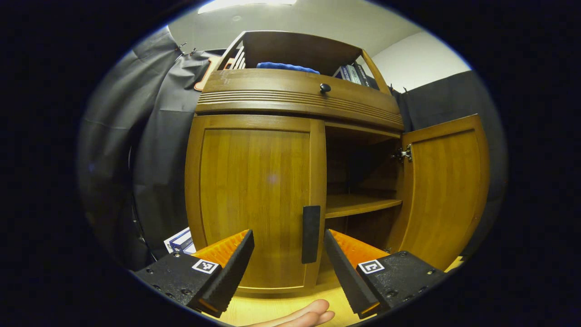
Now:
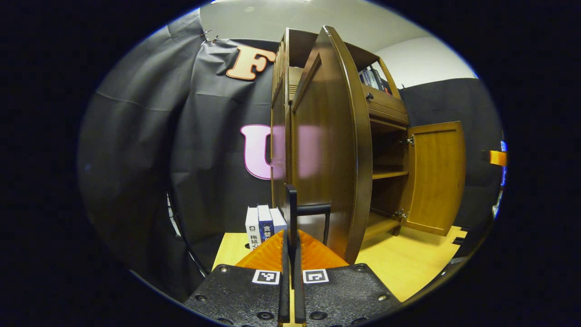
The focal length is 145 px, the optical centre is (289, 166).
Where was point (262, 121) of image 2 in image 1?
hidden
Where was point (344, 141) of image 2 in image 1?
moved
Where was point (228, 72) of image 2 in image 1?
[196, 86]
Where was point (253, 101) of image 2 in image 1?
hidden
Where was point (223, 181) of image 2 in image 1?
[180, 198]
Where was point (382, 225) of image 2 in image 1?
hidden
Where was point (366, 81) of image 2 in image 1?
[344, 78]
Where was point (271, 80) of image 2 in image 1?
hidden
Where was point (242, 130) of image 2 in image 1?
hidden
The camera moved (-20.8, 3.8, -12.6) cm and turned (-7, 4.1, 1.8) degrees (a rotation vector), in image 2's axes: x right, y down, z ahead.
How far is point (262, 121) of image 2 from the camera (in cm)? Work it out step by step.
Same point in image 1: hidden, so can't triangulate
Depth by eye ≈ 65.2 cm
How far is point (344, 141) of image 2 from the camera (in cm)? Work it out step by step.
Same point in image 1: it moved, so can't triangulate
Depth by eye ≈ 11.2 cm
